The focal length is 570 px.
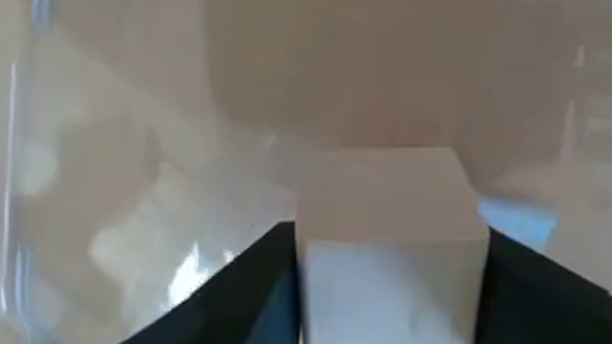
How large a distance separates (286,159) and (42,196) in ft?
0.239

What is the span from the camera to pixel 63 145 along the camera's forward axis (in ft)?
0.496

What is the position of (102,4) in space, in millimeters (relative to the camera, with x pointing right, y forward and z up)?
(-48, 134, 40)

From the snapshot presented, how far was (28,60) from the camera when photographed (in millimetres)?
144

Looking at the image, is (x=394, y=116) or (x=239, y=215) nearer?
(x=394, y=116)

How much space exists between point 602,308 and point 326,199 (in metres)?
0.045

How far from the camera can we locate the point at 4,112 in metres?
0.151

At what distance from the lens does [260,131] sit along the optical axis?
0.135 metres

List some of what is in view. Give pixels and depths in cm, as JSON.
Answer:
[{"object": "pale tan block", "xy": [386, 264], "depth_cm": 8.5}]

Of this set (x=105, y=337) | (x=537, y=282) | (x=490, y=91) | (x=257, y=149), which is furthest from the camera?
(x=105, y=337)

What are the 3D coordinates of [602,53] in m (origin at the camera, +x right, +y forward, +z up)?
(0.060, 0.108, 0.024)

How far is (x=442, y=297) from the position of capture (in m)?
0.088

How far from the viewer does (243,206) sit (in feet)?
0.473

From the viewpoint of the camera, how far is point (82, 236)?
0.528 feet

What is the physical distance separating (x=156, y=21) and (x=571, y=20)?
91 mm

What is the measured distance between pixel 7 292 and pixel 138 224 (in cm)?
5.2

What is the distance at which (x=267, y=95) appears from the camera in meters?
0.131

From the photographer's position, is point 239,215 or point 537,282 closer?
point 537,282
